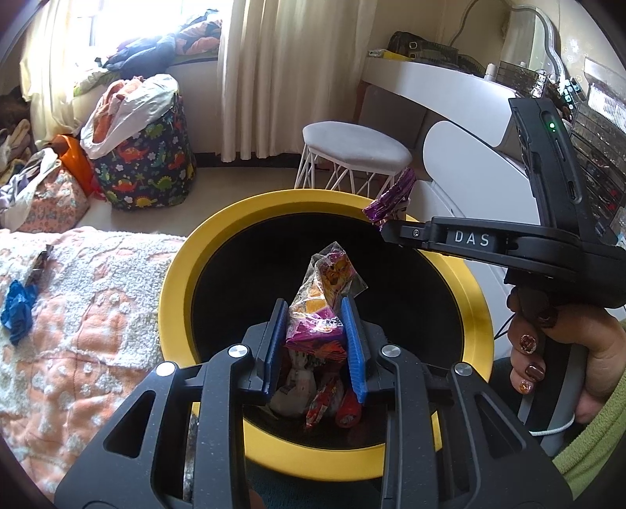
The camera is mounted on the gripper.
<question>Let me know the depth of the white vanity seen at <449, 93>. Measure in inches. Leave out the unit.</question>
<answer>17.7</answer>
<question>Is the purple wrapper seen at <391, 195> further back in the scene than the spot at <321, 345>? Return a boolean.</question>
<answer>true</answer>
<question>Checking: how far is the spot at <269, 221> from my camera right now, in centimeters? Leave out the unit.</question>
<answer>24.7</answer>
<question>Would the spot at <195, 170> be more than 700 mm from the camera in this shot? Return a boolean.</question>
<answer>true</answer>
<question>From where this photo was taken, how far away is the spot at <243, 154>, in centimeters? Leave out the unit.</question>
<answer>111.7</answer>
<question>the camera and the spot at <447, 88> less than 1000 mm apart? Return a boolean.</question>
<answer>true</answer>
